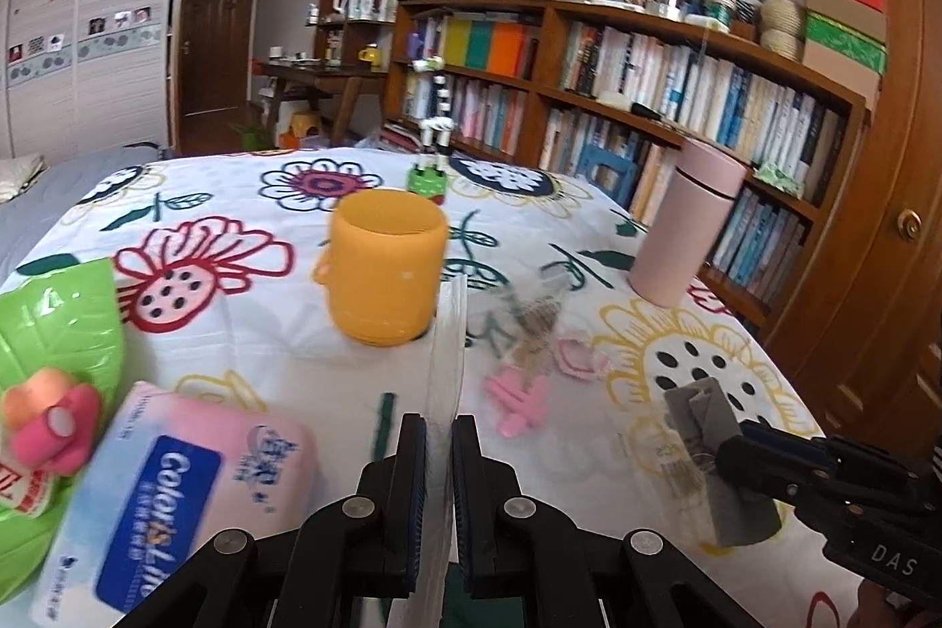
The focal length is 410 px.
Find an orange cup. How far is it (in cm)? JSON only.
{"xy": [386, 273], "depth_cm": 22.0}
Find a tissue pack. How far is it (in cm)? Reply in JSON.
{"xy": [179, 495], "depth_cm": 11.6}
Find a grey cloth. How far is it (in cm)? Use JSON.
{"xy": [702, 420], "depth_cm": 14.9}
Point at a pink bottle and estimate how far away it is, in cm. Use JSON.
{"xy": [683, 226], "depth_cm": 31.6}
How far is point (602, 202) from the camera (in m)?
0.568
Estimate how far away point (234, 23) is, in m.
3.661
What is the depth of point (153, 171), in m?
0.450
